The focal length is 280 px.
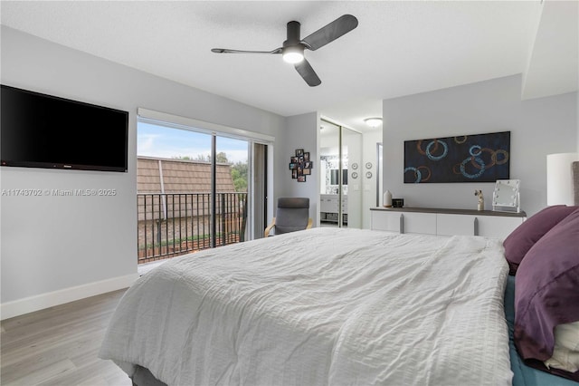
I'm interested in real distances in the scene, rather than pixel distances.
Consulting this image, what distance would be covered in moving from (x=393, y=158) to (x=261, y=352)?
394 cm

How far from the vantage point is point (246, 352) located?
908mm

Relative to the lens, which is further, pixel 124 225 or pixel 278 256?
pixel 124 225

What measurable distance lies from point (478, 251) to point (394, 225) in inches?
87.3

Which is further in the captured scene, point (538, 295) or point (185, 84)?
point (185, 84)

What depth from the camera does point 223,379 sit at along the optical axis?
0.94 metres

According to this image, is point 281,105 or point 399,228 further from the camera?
point 281,105

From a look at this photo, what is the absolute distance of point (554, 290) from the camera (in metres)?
0.71

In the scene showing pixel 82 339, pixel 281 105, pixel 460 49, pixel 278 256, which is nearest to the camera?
pixel 278 256

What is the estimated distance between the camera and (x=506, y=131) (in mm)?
3477

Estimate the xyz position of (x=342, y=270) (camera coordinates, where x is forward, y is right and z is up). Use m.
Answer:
(1.33, 0.25, -0.37)

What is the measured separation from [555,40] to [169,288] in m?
3.08

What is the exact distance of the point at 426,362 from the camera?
660mm

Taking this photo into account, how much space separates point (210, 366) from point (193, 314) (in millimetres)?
206

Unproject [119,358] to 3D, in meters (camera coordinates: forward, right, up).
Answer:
(1.33, -0.80, -0.78)

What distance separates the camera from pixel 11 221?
8.14ft

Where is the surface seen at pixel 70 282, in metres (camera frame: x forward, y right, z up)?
(2.81, -2.19, -0.89)

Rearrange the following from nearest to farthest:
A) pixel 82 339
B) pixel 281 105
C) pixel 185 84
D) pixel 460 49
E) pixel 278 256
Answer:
1. pixel 278 256
2. pixel 82 339
3. pixel 460 49
4. pixel 185 84
5. pixel 281 105

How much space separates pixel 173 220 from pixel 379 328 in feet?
14.3

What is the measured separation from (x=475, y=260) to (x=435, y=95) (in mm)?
3234

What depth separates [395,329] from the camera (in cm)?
78

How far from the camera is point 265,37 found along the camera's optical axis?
2564mm

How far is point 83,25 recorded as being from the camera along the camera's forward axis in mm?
2408
